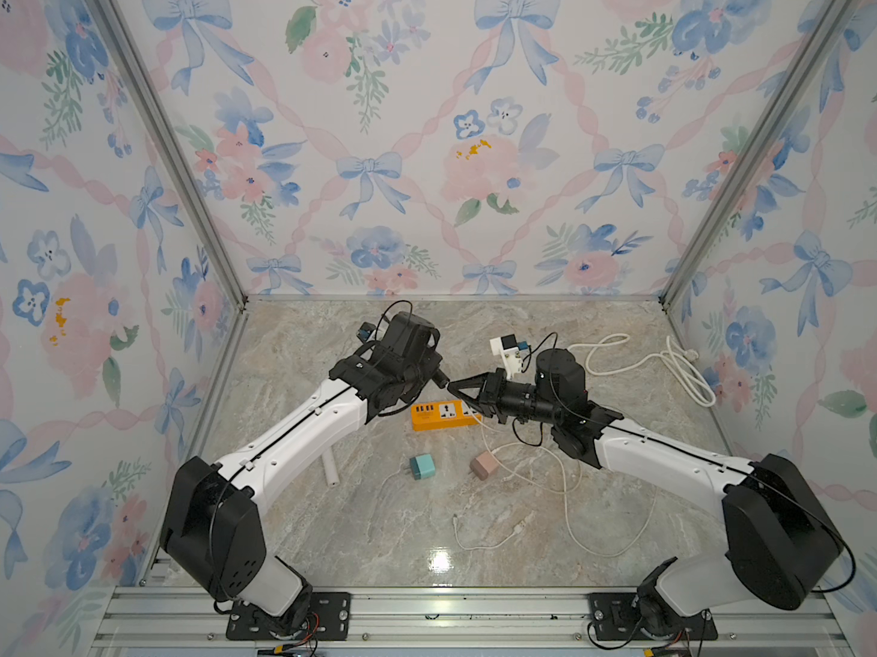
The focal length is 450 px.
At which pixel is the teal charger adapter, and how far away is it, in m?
(422, 466), 0.904 m
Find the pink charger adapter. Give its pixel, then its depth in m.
(482, 466), 0.906 m
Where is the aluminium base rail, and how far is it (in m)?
(553, 620), 0.767 m
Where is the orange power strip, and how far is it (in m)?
(447, 415), 0.973 m
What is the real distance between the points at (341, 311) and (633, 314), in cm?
78.3
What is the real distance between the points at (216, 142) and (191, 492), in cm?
78.0
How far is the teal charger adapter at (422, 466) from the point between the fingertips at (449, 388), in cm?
20.8
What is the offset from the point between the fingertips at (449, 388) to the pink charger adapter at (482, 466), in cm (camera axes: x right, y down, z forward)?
7.1, 17.0, 11.5
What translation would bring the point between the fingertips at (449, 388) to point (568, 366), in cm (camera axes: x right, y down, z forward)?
16.3, -4.6, -14.5
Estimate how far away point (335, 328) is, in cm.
116.5
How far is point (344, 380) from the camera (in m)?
0.572
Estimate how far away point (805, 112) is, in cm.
82.1
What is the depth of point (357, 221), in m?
1.085
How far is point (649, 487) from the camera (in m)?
0.899
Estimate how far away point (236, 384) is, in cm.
105.6
